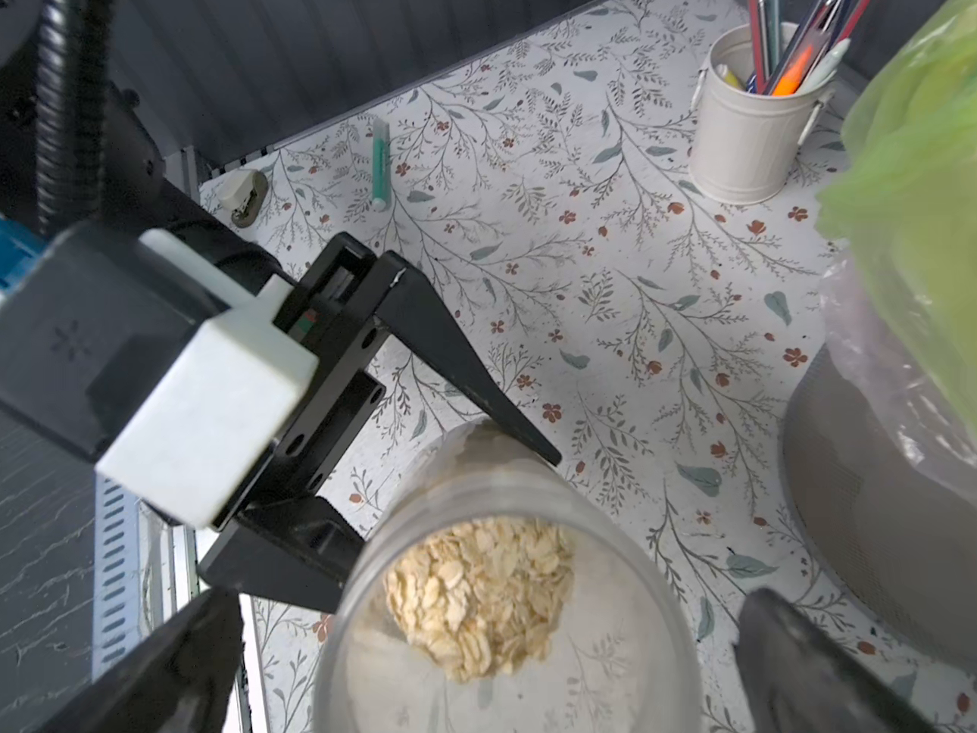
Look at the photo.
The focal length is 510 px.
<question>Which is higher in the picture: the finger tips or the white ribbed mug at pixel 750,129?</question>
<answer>The white ribbed mug at pixel 750,129</answer>
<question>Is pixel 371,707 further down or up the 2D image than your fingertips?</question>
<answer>Down</answer>
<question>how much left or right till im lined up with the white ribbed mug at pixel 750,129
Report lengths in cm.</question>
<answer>Right: 21 cm</answer>
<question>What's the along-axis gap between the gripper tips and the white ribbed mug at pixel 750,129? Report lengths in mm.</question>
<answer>383 mm</answer>
